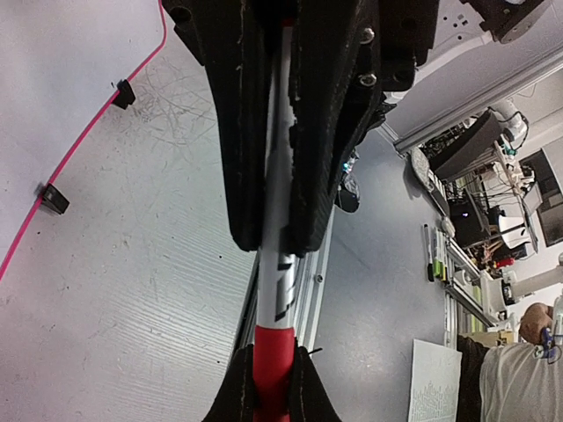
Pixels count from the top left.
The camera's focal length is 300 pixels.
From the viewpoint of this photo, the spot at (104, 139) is 30.1cm away.
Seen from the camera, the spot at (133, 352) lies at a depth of 24.1cm.
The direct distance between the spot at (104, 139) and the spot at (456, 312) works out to 85.2cm.
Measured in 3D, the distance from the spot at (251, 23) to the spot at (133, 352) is 28.6cm.
